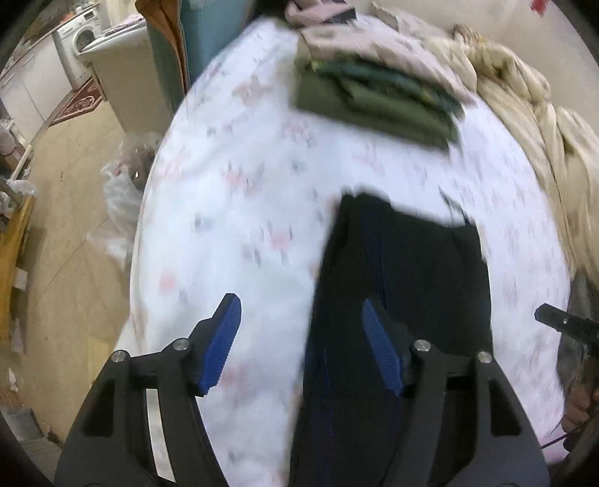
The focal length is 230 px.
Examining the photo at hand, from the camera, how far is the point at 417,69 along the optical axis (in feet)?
0.843

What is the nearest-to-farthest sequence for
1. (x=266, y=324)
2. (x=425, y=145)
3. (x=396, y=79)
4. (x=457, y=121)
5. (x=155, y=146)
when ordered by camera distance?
(x=266, y=324)
(x=396, y=79)
(x=425, y=145)
(x=457, y=121)
(x=155, y=146)

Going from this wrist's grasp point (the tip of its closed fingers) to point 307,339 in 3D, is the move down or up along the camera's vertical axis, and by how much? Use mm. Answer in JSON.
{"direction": "down", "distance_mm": 55}

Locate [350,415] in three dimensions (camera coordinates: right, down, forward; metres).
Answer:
(0.047, 0.163, 0.168)

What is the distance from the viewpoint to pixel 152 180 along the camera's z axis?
230mm

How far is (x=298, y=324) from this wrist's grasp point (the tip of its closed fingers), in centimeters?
8.6

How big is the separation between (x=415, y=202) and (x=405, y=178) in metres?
0.040

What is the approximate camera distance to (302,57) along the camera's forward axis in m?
0.276

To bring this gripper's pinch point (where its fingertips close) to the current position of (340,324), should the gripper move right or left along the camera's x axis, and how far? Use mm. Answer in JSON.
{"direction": "right", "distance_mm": 37}

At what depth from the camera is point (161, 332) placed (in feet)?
0.541

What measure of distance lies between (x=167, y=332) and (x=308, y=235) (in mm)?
168

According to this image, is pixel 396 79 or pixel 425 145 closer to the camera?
pixel 396 79

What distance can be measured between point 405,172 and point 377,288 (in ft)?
0.628

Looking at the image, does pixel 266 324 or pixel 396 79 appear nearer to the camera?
pixel 266 324

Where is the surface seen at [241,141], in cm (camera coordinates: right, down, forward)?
(-7.6, -12.9, 27.2)

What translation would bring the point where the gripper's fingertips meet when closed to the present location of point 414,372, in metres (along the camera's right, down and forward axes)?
(0.039, 0.010, -0.068)

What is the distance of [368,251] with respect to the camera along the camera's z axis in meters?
0.231

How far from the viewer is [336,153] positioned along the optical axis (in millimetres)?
295

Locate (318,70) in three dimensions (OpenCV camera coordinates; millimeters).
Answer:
(26, -259, 281)

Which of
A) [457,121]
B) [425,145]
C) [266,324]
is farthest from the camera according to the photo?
[457,121]

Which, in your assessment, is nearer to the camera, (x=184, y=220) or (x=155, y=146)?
(x=184, y=220)

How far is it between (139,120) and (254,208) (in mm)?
645

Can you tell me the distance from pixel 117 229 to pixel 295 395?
76.3 cm

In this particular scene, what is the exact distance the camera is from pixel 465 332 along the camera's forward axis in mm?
208

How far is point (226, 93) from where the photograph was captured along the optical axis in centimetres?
29.3

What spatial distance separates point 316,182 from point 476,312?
262mm

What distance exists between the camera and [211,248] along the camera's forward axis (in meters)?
0.213
